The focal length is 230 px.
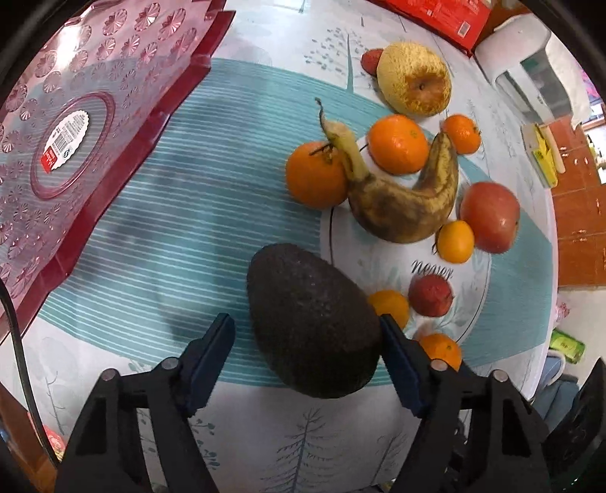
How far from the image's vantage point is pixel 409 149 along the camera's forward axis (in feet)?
0.427

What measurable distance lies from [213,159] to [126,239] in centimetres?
7.2

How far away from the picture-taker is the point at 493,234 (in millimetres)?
144

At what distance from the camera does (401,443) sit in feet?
0.495

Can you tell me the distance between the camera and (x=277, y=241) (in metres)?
0.134

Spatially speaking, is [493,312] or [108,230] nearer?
[108,230]

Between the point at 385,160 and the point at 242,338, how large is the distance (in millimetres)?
144

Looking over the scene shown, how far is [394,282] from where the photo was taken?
154 mm

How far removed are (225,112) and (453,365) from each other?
0.757ft

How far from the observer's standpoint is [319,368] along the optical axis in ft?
0.286

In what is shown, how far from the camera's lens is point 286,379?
0.095 metres

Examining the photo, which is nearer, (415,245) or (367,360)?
(367,360)

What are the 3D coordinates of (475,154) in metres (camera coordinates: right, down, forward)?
(0.211, -0.124, 0.205)

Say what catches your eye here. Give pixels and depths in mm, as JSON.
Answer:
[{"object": "worktop", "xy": [235, 436], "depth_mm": 116}, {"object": "avocado", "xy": [313, 322], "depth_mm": 87}]

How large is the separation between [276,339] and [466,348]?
0.667 feet

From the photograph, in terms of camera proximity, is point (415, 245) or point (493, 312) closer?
point (415, 245)

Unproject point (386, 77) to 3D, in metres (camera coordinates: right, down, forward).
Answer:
(0.067, -0.141, 0.134)

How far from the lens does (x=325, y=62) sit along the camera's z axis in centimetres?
15.5
